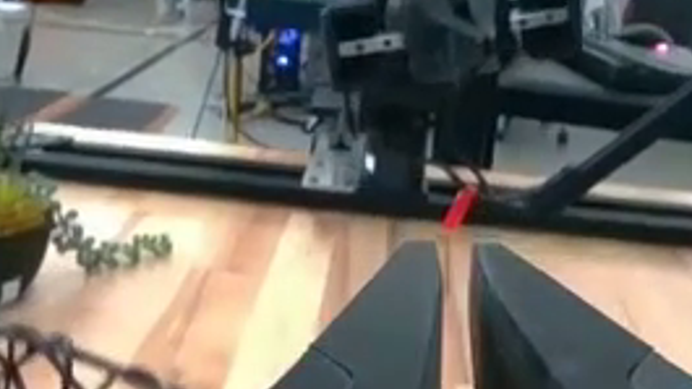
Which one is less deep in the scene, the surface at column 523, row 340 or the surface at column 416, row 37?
the surface at column 523, row 340

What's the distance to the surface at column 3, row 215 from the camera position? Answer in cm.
54 cm

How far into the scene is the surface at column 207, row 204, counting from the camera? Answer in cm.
72 cm

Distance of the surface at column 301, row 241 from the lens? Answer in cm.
67 cm

